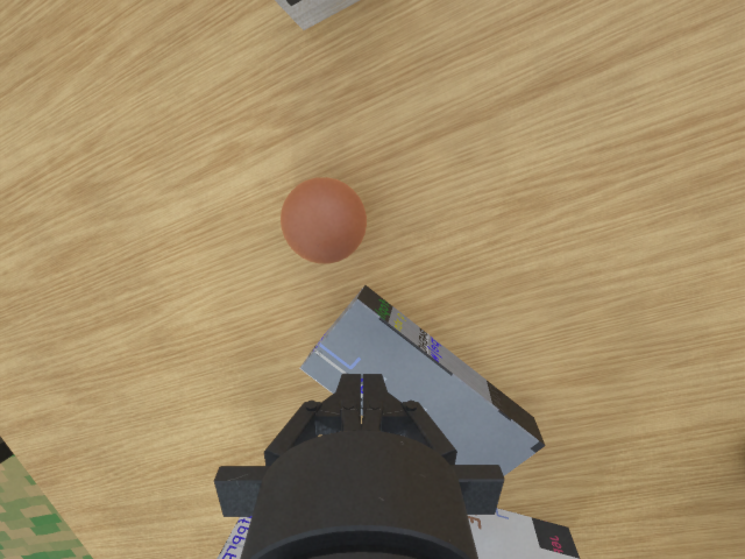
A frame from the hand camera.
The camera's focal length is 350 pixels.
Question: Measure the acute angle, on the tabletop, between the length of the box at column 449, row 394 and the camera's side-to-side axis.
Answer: 37°.

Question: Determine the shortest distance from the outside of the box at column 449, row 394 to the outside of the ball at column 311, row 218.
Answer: 2.2 centimetres.

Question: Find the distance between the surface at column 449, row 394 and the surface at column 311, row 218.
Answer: 11.9 centimetres.

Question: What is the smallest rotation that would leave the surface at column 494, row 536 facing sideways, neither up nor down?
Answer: 0°.

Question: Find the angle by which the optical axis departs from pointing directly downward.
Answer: 20°.

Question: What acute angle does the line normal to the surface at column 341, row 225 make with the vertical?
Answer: 39°.

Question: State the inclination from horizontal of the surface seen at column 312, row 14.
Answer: 90°.

